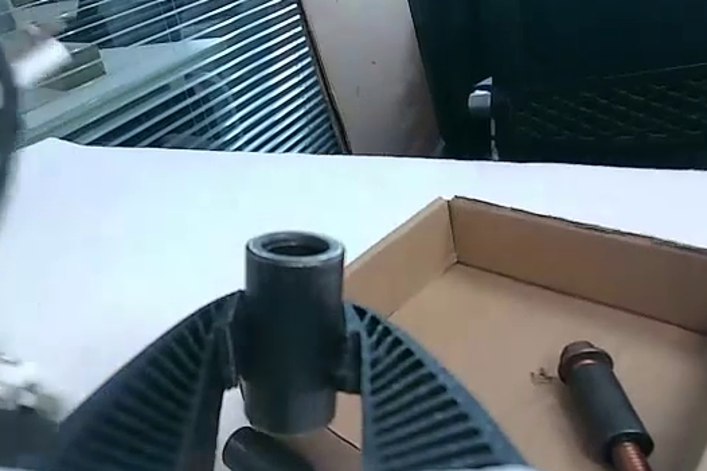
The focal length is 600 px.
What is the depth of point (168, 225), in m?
0.455
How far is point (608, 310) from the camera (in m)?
0.285
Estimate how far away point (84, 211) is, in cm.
50.7
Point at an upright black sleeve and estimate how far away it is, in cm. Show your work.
Location: (292, 359)
Endpoints: (287, 433), (299, 232)
Apparent size = √((299 − 287)² + (433 − 232)²) = 201 px
Physical size ≈ 3.9 cm
Depth = focal length × physical size ÷ apparent size = 600 × 3.9 ÷ 201 = 11.6 cm
